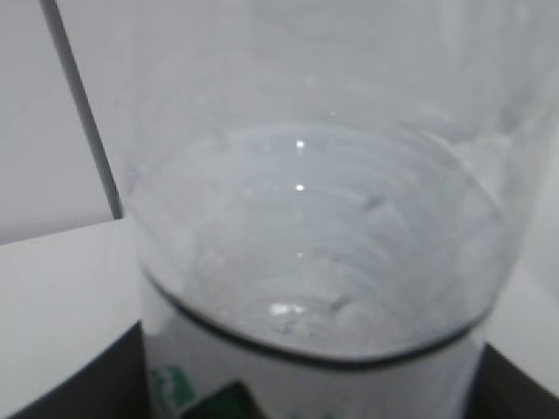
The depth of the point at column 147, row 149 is 34 cm.
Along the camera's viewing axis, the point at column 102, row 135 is 34 cm out.
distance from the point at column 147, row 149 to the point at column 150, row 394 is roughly 27 cm
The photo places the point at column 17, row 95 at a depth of 32 cm.
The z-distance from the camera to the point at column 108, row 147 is 35 cm.
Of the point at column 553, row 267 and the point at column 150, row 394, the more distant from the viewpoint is the point at column 553, row 267.
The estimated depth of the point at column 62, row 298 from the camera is 32 cm.
